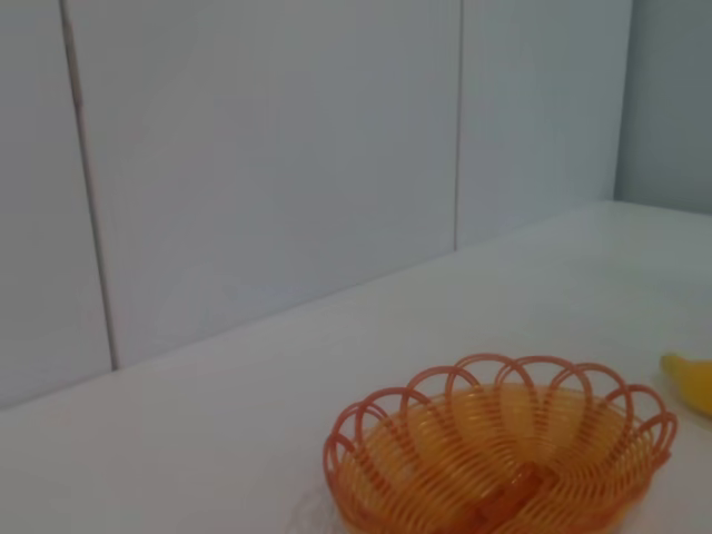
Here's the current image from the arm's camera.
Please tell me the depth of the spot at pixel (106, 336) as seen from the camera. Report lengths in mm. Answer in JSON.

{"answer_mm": 460}

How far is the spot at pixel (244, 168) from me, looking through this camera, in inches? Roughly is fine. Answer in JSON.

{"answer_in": 20}

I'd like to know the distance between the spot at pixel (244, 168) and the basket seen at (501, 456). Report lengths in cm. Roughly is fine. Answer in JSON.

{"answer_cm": 28}

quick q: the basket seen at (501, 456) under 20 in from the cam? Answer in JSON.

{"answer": true}

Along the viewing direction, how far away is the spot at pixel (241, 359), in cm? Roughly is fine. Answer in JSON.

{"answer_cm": 49}

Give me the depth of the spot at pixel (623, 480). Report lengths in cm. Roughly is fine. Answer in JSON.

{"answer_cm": 31}

